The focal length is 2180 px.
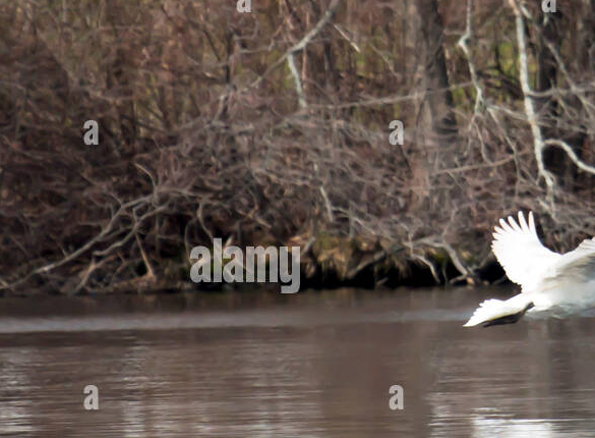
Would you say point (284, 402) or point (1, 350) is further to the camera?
point (1, 350)

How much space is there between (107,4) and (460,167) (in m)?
6.14

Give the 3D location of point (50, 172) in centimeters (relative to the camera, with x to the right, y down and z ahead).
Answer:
(-312, -58, 2747)

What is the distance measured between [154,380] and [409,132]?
10.9 meters

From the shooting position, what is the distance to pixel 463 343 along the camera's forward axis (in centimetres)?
1890

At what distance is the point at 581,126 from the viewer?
25.8 metres

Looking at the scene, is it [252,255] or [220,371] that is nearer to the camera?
[220,371]

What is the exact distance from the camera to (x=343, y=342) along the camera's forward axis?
19017 mm

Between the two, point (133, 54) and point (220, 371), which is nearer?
point (220, 371)

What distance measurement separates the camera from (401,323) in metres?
21.0

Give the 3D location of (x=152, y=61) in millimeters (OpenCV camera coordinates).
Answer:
(-1867, -2015, 28046)

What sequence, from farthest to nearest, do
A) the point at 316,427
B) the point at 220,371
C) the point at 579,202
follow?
1. the point at 579,202
2. the point at 220,371
3. the point at 316,427

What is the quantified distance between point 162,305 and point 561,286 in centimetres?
1077

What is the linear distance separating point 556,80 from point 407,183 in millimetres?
2938

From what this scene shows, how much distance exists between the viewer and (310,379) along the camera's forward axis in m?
16.1

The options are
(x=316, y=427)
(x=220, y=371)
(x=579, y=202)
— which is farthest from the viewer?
(x=579, y=202)

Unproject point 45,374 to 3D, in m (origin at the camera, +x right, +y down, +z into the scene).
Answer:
(-1.98, 1.21, 17.01)

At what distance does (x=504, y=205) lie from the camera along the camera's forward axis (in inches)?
995

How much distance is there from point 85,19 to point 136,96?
137 cm

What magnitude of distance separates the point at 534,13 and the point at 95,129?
568 centimetres

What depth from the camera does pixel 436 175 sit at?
83.8 ft

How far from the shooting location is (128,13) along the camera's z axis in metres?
28.7

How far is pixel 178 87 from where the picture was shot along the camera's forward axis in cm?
2788
